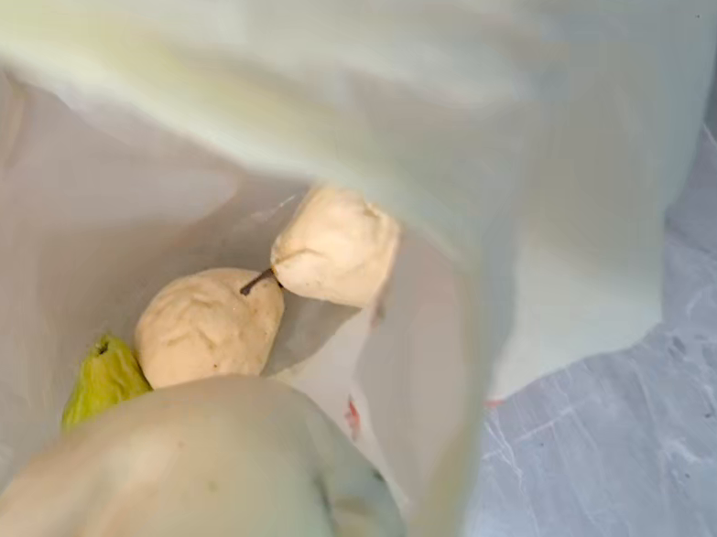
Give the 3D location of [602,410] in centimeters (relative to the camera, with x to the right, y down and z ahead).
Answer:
(10.6, 6.2, 33.9)

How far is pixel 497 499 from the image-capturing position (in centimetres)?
34.2

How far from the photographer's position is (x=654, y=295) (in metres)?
0.339

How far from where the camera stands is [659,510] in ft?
1.087

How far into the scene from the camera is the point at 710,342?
1.098ft

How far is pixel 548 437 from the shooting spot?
34.1cm

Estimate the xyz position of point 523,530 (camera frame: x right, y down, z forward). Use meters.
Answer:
(0.073, 0.118, 0.339)

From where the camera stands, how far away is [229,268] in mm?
343

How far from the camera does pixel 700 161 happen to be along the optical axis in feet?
1.123

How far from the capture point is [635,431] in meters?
0.335

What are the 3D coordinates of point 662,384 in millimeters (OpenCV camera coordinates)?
(129, 49, 336)

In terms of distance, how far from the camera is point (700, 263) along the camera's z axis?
13.32 inches
